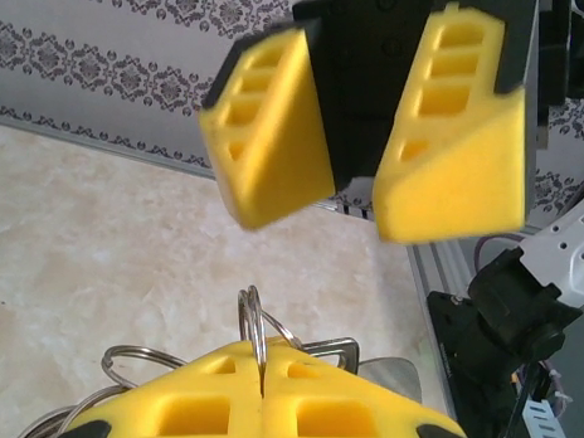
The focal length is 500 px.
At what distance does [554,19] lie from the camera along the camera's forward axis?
15.0 cm

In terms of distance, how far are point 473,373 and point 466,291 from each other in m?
0.156

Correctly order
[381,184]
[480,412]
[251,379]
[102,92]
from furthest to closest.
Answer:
[102,92]
[480,412]
[381,184]
[251,379]

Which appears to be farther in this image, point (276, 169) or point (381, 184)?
point (276, 169)

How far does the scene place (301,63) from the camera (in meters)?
0.148

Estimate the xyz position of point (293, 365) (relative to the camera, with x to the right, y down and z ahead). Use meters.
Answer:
(0.000, 0.024, 0.084)

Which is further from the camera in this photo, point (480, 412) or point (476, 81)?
point (480, 412)

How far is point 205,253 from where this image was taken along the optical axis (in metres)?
0.577

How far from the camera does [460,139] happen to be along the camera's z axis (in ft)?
0.337

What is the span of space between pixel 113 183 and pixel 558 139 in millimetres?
635

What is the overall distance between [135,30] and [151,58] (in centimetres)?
4.3

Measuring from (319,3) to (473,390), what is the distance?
0.477m

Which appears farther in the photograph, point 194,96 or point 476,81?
point 194,96

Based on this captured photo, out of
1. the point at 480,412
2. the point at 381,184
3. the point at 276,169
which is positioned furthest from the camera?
the point at 480,412

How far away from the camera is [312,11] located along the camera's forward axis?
16.4cm

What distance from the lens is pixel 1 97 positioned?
71.0 cm

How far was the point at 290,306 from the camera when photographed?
0.555 metres

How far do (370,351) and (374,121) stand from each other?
1.337 feet

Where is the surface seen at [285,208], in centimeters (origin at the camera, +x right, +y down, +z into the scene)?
(-0.2, -0.3, 14.2)

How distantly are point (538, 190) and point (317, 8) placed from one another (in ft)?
2.430

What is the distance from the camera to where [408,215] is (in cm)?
10.5

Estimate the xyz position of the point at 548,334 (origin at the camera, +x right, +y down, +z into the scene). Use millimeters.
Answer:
(230, 103, 465)

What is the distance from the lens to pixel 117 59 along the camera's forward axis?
26.57 inches
